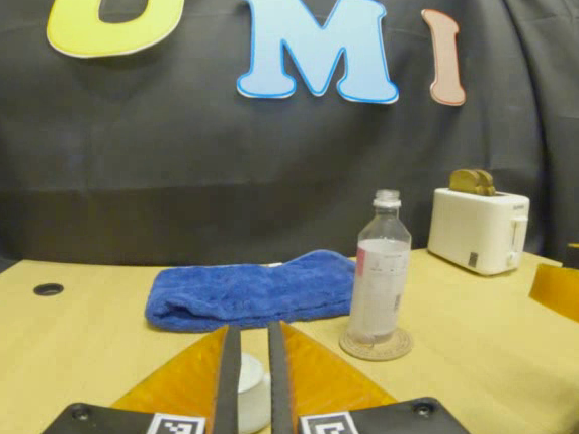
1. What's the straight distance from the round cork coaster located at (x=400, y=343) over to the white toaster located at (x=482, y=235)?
31.2 centimetres
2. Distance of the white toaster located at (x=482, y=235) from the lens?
48.8 centimetres
